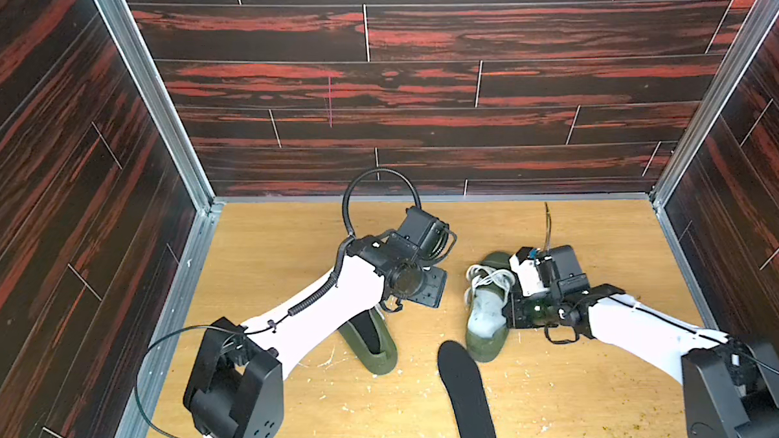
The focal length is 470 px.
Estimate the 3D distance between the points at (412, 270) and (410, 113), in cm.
51.3
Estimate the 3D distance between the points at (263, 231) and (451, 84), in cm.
57.6
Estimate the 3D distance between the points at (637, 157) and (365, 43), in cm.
71.1
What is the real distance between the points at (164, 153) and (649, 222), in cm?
117.8
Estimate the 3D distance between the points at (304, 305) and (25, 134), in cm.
51.7
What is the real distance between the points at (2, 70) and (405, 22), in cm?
62.1
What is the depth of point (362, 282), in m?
0.58
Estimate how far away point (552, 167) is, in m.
1.16
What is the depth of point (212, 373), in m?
0.48
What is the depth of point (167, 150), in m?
1.10
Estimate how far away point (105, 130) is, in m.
0.87
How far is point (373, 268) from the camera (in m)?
0.60
